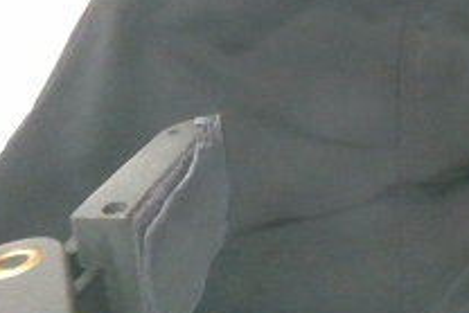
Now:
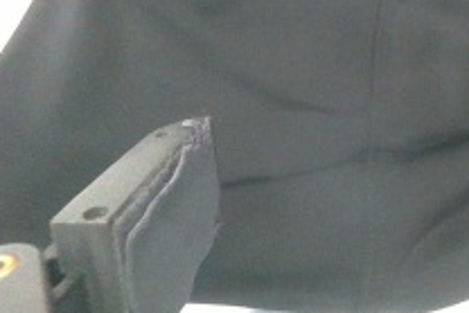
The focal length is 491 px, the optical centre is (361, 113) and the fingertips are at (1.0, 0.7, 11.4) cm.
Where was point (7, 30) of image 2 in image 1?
[42, 79]
